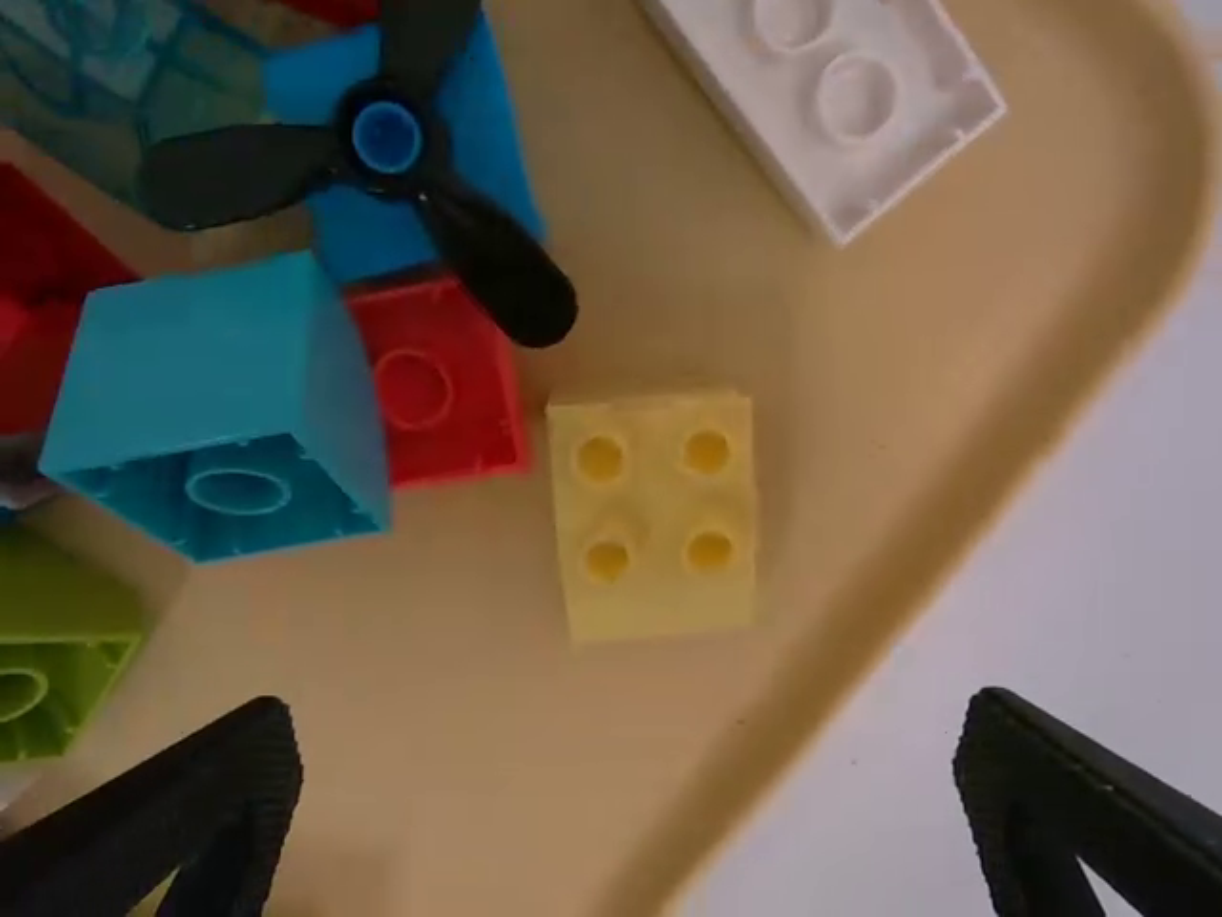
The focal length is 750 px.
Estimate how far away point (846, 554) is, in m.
0.145
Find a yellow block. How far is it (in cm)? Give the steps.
Location: (657, 516)
Endpoints: (648, 393), (665, 635)
Size in pixels = √((665 - 648)² + (635 - 393)²) = 243 px
True size ≈ 4.2 cm
Distance from the camera = focal length × true size / size in pixels = 750 × 4.2 / 243 = 13.0 cm
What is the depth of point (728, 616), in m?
0.129
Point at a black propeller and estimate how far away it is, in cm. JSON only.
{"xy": [468, 232], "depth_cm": 10.4}
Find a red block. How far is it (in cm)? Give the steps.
Location: (434, 377)
Endpoints: (420, 284), (464, 475)
Size in pixels = √((464 - 420)² + (475 - 284)²) = 196 px
True size ≈ 3.2 cm
Distance from the camera = focal length × true size / size in pixels = 750 × 3.2 / 196 = 12.2 cm
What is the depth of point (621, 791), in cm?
15.8
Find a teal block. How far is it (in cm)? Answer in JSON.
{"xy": [220, 400], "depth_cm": 9.5}
